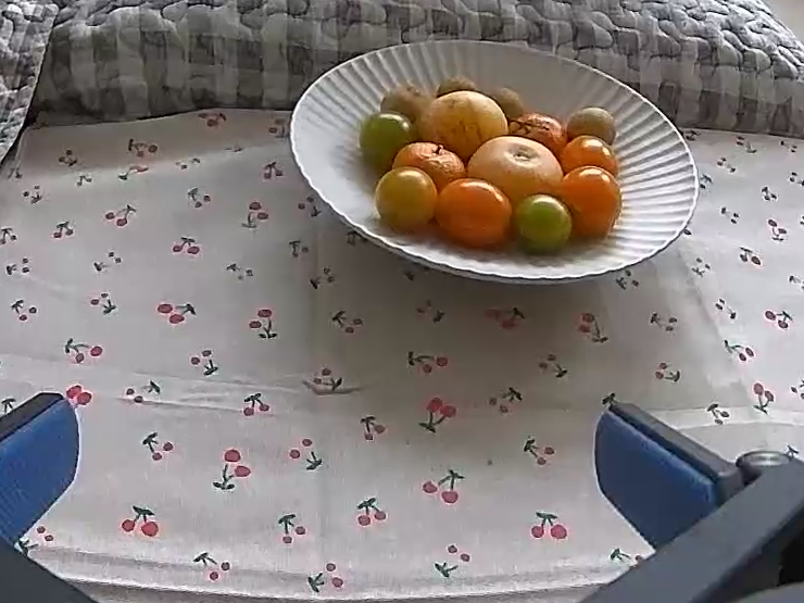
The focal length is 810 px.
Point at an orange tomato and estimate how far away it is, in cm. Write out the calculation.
Position in the image: (473, 209)
Edges: (435, 206), (510, 219)
Size in the image = √((510 − 435)² + (219 − 206)²) = 76 px
Physical size ≈ 3.5 cm
Depth = focal length × physical size / size in the image = 810 × 3.5 / 76 = 37.3 cm
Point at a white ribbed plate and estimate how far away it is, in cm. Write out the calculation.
Position in the image: (661, 185)
Edges: (291, 136), (698, 187)
Size in the image = √((698 − 291)² + (187 − 136)²) = 410 px
Physical size ≈ 21.0 cm
Depth = focal length × physical size / size in the image = 810 × 21.0 / 410 = 41.5 cm
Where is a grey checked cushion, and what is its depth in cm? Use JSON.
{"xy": [189, 13], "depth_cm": 47.6}
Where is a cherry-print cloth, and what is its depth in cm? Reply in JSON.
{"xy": [322, 429], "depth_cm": 31.9}
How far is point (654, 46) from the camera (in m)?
0.497
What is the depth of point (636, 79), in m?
0.495
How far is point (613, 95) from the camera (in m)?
0.455
